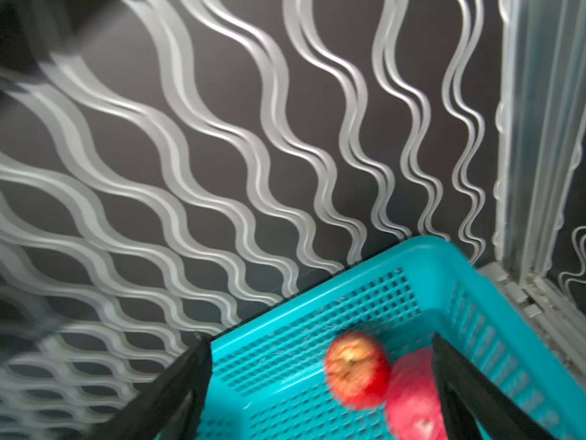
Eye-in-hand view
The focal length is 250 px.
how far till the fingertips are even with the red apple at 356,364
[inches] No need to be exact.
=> 4
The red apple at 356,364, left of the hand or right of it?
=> right
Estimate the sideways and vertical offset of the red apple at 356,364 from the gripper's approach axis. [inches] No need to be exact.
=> 1 to the right and 6 down
